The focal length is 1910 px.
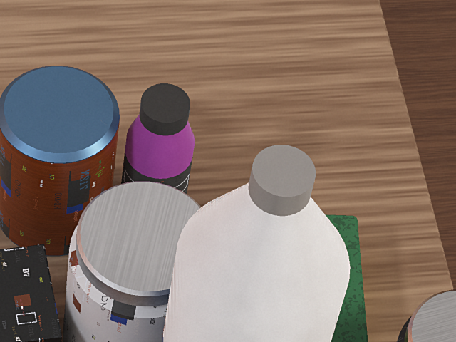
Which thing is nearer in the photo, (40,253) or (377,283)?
(40,253)

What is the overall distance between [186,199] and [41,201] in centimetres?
10.7

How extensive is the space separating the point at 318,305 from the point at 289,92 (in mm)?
404

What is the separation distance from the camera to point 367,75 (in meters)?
1.33

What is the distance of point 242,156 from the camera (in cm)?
128.2

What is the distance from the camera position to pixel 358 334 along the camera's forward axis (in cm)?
116.3

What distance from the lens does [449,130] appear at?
2.24 m

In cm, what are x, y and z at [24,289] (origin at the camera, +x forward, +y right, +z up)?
(111.9, -11.9, -7.0)

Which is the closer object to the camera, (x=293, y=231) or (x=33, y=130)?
(x=293, y=231)

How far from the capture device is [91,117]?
1149 mm

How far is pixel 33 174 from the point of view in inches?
45.09

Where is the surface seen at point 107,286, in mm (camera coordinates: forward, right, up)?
(1071, -68, -65)

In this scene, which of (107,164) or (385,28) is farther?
(385,28)

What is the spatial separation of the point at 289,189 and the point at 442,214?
1301 mm

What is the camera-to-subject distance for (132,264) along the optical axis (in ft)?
3.54

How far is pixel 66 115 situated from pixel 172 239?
0.11 meters

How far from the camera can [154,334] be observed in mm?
1098
